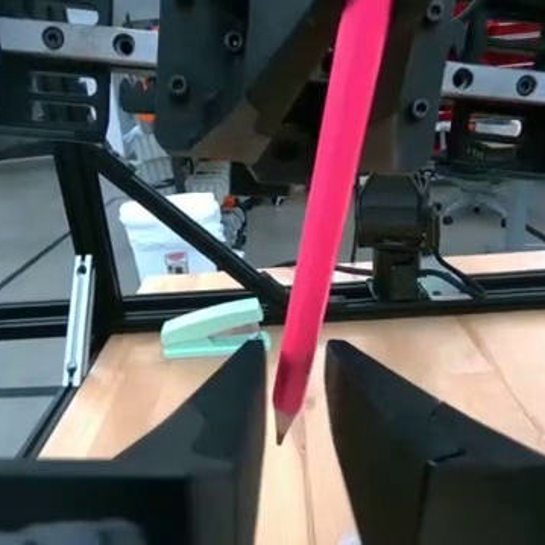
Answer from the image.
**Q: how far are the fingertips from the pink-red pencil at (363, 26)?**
6.7 cm

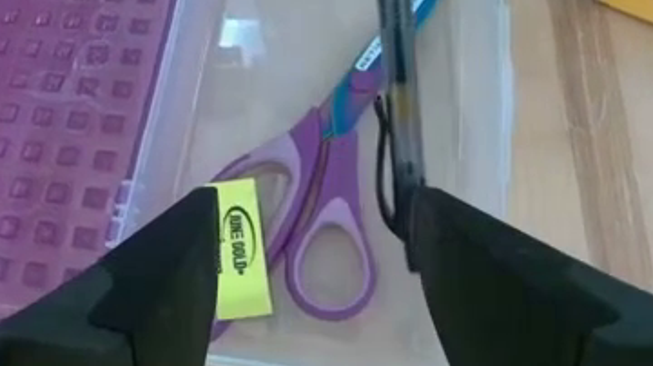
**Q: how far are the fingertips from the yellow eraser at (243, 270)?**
10.6 cm

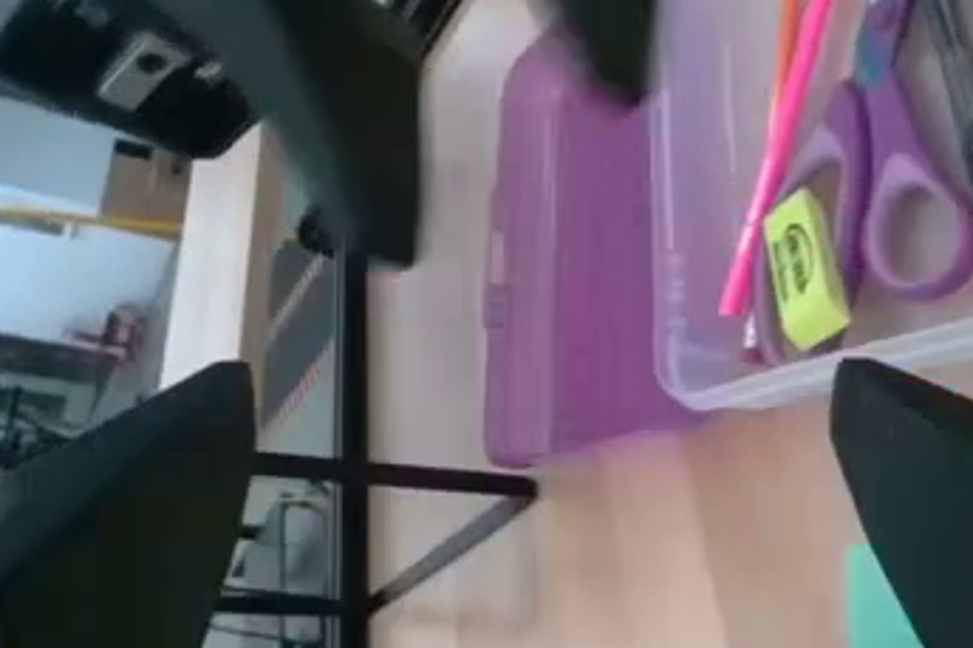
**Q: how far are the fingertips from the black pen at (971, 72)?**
21.2 cm

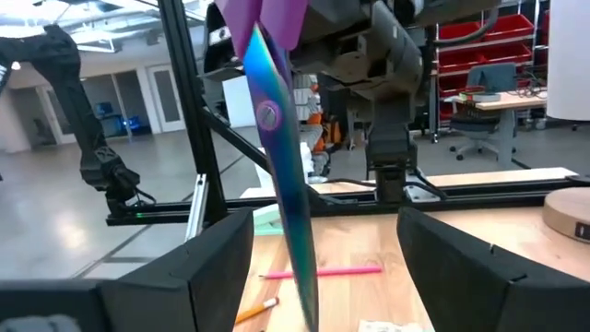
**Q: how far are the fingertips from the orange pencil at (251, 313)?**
30.0 cm

